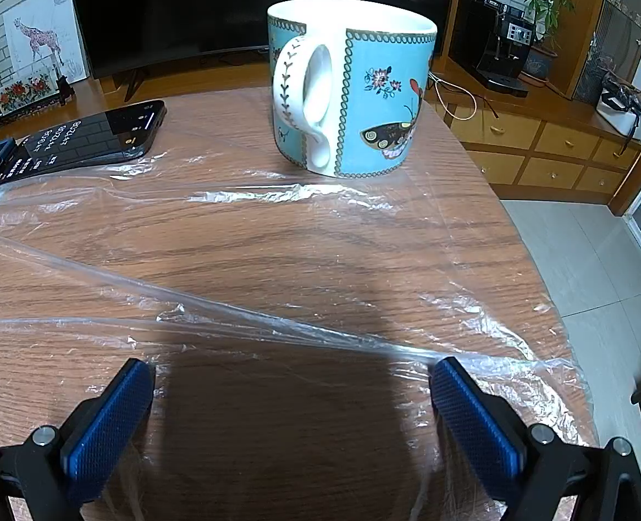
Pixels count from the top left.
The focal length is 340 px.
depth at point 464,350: 12.1 centimetres
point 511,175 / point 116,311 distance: 157.2 centimetres
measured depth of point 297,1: 14.8 centimetres
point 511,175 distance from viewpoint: 131.1 centimetres
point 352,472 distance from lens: 9.3 centimetres
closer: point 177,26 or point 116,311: point 116,311
